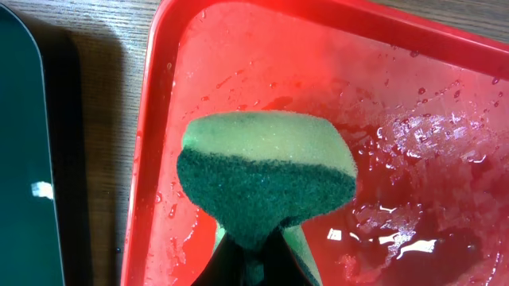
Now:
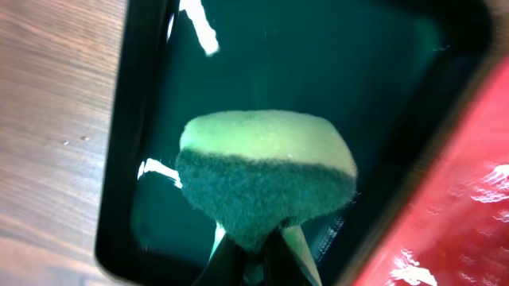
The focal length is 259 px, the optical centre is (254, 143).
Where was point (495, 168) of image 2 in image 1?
hidden
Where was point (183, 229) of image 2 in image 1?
out of view
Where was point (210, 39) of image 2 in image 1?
out of view
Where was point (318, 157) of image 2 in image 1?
moved
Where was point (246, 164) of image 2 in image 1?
moved
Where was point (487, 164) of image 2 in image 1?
hidden
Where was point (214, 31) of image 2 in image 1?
out of view
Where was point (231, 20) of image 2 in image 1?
out of view
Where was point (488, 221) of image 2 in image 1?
hidden
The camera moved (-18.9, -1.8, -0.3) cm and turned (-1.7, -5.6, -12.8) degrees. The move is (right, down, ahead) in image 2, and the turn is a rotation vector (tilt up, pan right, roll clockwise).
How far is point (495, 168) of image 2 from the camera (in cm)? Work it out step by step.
In image 1: hidden, so can't triangulate
Estimated depth ≈ 18.4 cm
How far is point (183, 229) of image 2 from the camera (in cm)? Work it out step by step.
In image 1: out of view, so can't triangulate
Estimated depth ≈ 23.6 cm
